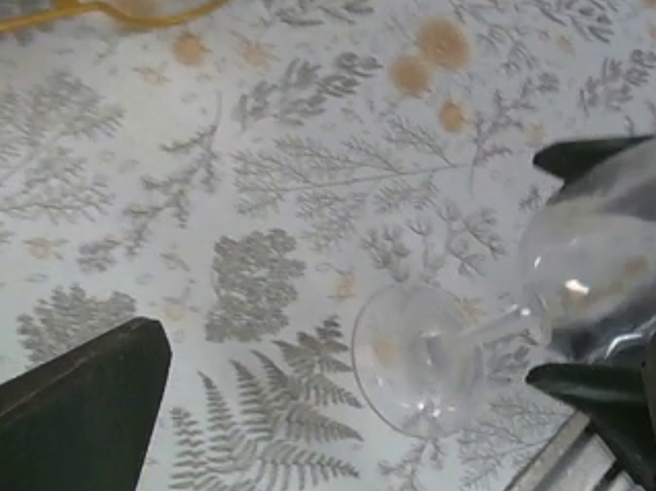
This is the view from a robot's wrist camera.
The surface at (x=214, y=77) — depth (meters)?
0.478 m
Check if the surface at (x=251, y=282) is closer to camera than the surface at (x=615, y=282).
No
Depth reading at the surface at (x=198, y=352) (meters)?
0.428 m
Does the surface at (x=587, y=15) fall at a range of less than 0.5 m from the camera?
No
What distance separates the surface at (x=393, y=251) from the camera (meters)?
0.485 m
